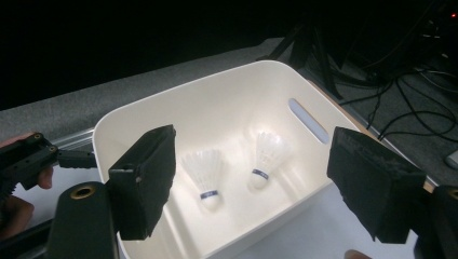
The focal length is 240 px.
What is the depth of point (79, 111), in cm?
120.5
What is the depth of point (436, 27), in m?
1.34
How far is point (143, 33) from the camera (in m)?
1.13
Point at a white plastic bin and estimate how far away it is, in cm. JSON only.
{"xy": [234, 105], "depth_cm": 36.7}
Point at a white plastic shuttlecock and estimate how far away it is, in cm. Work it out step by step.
Pixel: (201, 162)
Endpoints: (201, 151), (201, 200)
Span in the image = 200 - 151 = 49 px
Physical span ≈ 8.1 cm
Depth = focal length * physical span / span in the image = 240 * 8.1 / 49 = 39.7 cm
